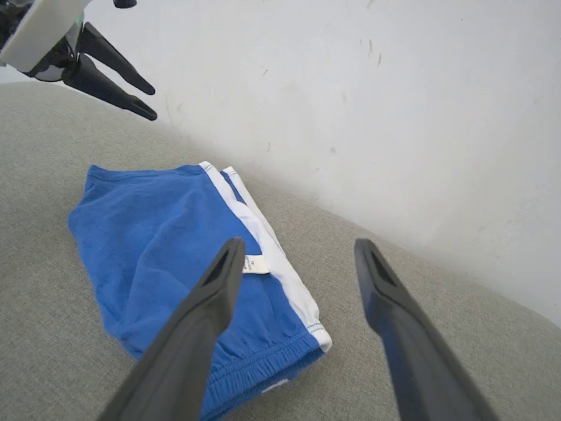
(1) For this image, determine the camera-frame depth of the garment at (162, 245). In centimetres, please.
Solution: Approximately 26.1cm.
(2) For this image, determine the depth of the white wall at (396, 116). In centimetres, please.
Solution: Approximately 40.5cm.
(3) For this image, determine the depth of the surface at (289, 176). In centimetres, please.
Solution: Approximately 57.2cm.
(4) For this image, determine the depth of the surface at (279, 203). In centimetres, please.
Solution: Approximately 40.4cm.
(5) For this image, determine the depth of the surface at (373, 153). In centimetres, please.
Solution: Approximately 45.4cm.
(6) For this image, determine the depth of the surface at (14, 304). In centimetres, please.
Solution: Approximately 22.9cm.
